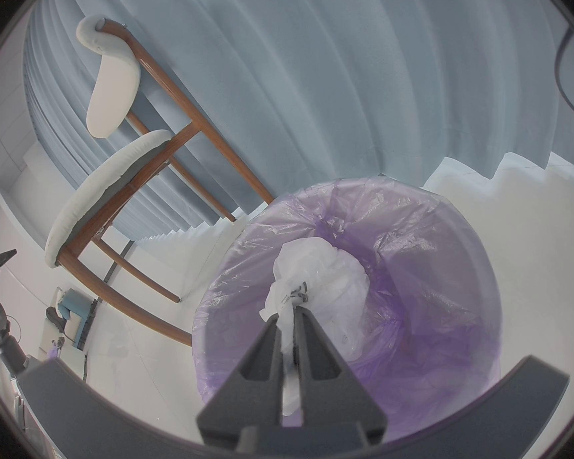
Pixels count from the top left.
Estimate the real-world distance between the spot at pixel (440, 209) and the spot at pixel (445, 164). (in mm) Answer in a sentence.
The actual distance between the spot at pixel (440, 209) and the spot at pixel (445, 164) is close to 472mm.
Tell me how far into the scene the spot at pixel (157, 120) sits, measured from the camera. (in mm) Answer in a sentence.
Along the camera's viewing axis, the spot at pixel (157, 120) is 432mm out.
Could you work out the distance between the spot at pixel (368, 246) and the spot at pixel (252, 245) in mm? Answer in a sentence.
A straight line from the spot at pixel (368, 246) to the spot at pixel (252, 245) would be 117mm long.
At what distance from the camera does the spot at pixel (252, 245) appear in mm? Answer in a sentence.
The estimated depth of the spot at pixel (252, 245) from the camera is 179mm.
For this image, determine the depth of the spot at pixel (369, 191). (in mm) Answer in a sentence.
In this image, the depth of the spot at pixel (369, 191) is roughly 136mm.
